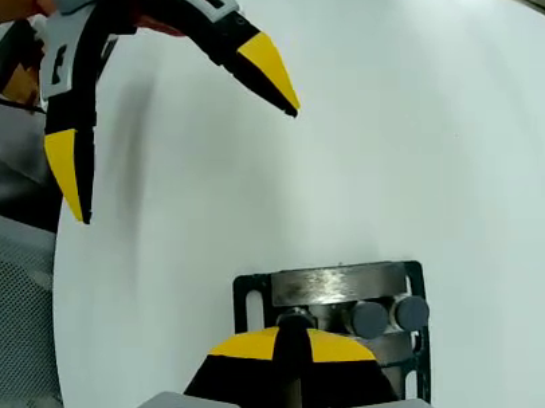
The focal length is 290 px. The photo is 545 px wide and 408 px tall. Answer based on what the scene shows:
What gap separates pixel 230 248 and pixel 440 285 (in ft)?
0.55

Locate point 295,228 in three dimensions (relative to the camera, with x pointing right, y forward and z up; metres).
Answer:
(0.017, 0.211, -0.019)

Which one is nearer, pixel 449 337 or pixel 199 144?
pixel 449 337

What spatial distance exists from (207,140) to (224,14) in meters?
0.13

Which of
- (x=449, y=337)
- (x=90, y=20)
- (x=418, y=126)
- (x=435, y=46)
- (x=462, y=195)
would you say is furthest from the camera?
(x=435, y=46)

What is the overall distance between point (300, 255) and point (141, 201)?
0.459ft

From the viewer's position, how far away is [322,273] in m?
0.16

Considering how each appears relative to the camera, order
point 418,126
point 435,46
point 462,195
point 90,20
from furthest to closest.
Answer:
point 435,46
point 418,126
point 462,195
point 90,20

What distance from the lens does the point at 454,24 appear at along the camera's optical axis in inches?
11.37

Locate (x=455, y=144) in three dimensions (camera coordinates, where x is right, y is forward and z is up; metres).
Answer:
(0.174, 0.225, 0.055)

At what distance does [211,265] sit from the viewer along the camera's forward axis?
0.21 m

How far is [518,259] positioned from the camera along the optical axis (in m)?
0.18

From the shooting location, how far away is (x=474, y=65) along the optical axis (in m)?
0.26

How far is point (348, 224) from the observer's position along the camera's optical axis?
0.21m

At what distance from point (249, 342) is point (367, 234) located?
14.0 cm

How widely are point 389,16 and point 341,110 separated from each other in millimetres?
192

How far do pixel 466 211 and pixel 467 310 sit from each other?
8.5 cm

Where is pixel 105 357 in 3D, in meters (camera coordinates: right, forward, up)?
(-0.142, 0.184, -0.131)

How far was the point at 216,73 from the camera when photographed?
0.881 ft

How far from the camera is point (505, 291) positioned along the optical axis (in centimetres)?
17.7

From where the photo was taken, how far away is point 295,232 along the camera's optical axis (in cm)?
20.9

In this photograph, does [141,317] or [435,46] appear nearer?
[141,317]

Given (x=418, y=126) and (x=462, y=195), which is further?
(x=418, y=126)
